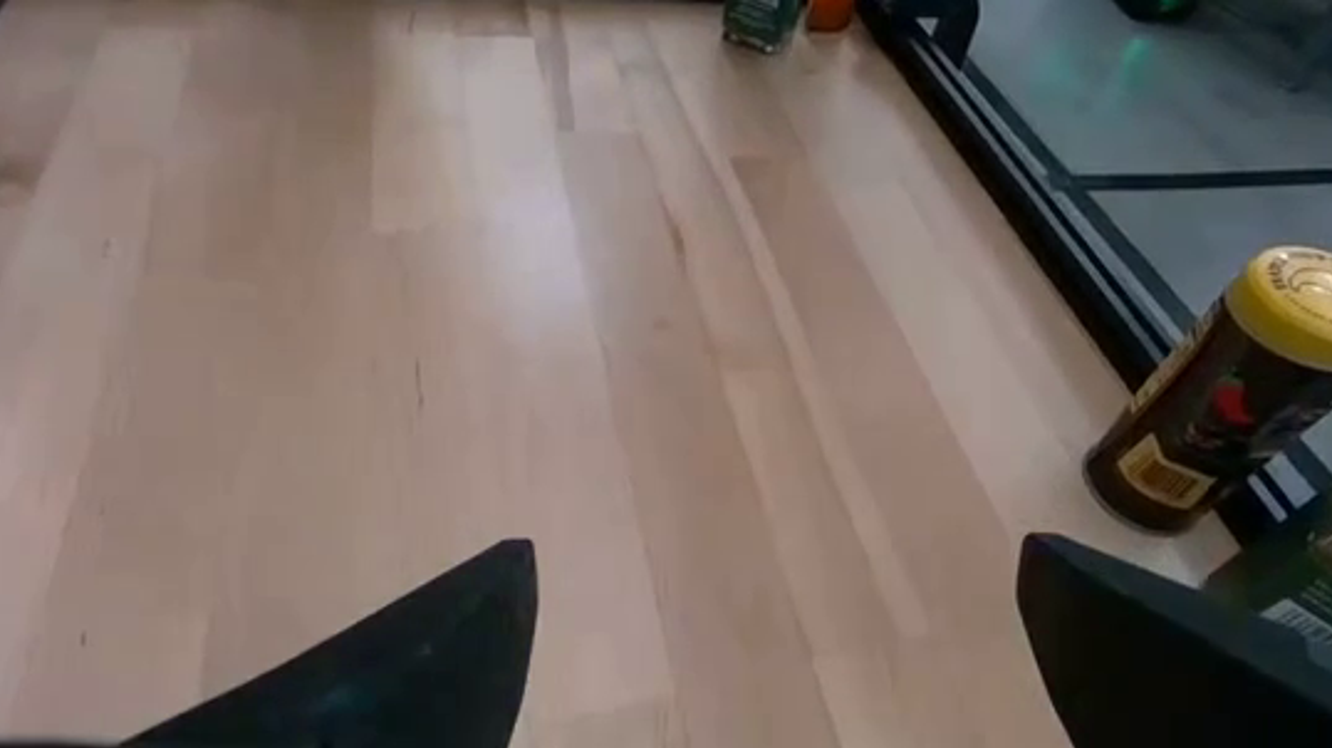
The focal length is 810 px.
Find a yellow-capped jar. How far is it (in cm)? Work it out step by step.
Location: (1306, 320)
Edges: (1189, 337), (1291, 438)
Apparent span = sqrt((1291 - 1189)^2 + (438 - 337)^2) = 144 px
Actual span: about 4.7 cm
Distance = focal length * actual span / apparent span = 810 * 4.7 / 144 = 26.4 cm
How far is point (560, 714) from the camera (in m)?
0.248
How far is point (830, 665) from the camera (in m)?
0.270
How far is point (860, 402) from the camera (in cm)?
34.7
